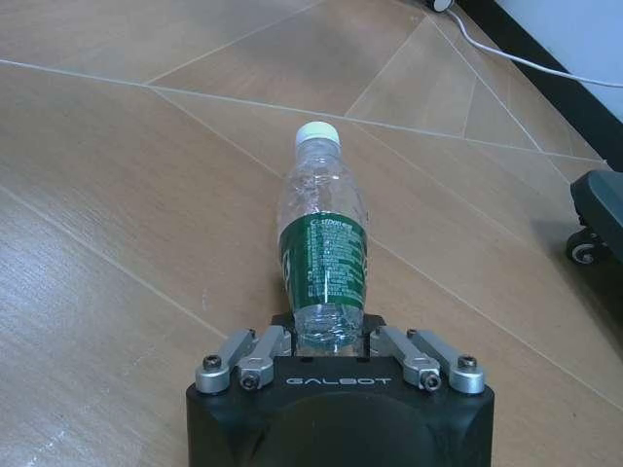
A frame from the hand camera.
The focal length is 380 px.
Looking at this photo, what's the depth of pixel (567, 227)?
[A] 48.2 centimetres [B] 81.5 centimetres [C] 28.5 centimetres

A

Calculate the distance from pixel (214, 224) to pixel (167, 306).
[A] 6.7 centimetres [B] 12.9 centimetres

A

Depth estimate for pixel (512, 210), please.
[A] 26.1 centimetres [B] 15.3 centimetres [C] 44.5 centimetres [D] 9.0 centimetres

C

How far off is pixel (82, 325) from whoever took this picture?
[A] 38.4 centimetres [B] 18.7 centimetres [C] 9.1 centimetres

B

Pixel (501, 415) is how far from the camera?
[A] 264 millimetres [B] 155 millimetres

A

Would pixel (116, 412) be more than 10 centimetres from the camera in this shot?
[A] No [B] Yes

B

